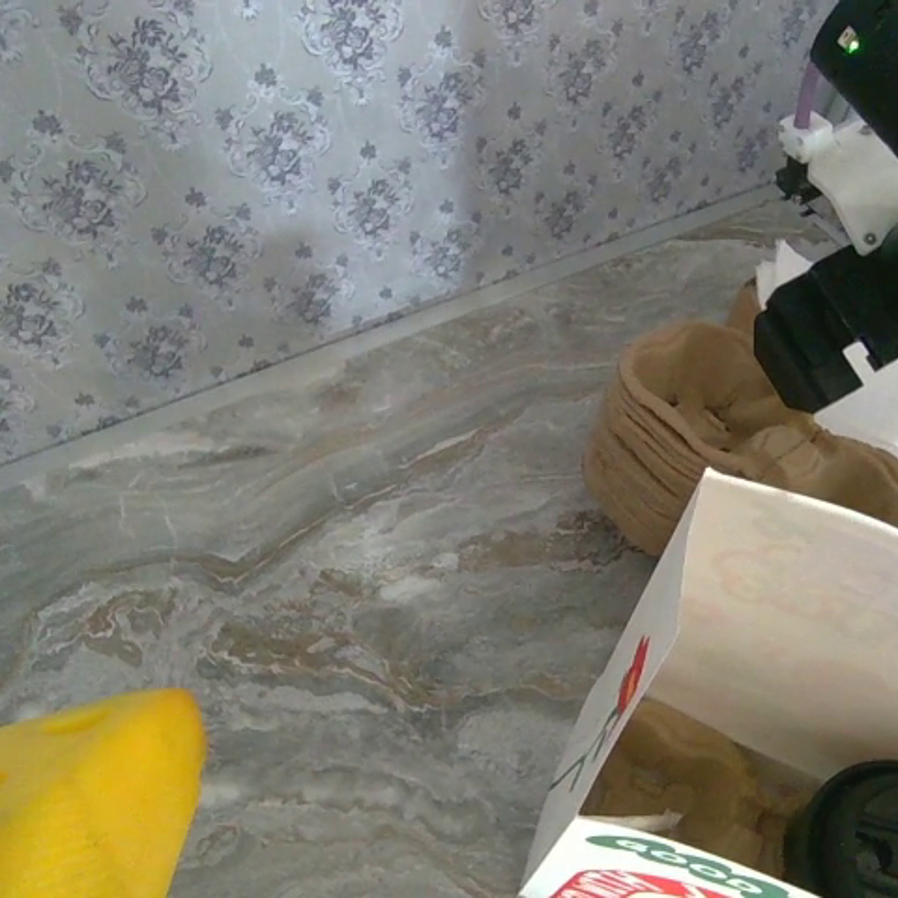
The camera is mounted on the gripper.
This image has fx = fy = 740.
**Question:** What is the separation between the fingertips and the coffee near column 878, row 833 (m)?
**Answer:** 0.261

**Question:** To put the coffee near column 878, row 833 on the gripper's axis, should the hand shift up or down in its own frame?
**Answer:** down

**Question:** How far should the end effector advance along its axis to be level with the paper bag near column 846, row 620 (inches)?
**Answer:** 5.8

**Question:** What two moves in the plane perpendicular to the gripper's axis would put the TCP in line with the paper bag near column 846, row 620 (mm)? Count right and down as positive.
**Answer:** (103, 99)

